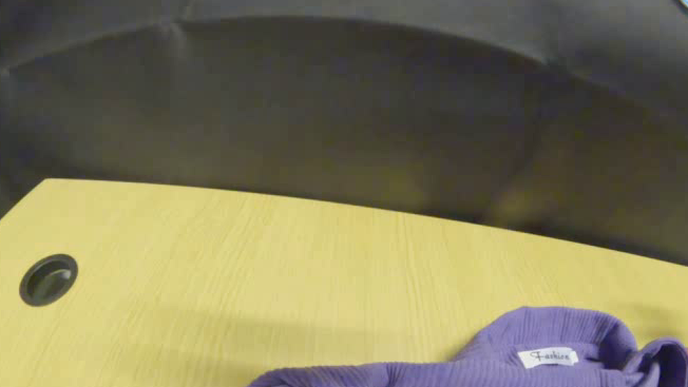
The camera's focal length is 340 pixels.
Does the counter near (187, 294) fall at a range of less than 31 centimeters from the camera?
yes
Estimate the camera's range to the spot at pixel (572, 93).
It's about 24.5 centimeters away.
What's the camera depth reading for the spot at pixel (141, 374)?
It's about 15.4 centimeters away.
which one is more distant the spot at pixel (419, 90) or the spot at pixel (76, 157)
The spot at pixel (76, 157) sits farther back.
The spot at pixel (328, 375) vs the spot at pixel (233, 237), which is nearer the lens?
That's the spot at pixel (328, 375).
From where this photo was taken, how far away is the spot at pixel (140, 379)?
15.1 centimeters, roughly.
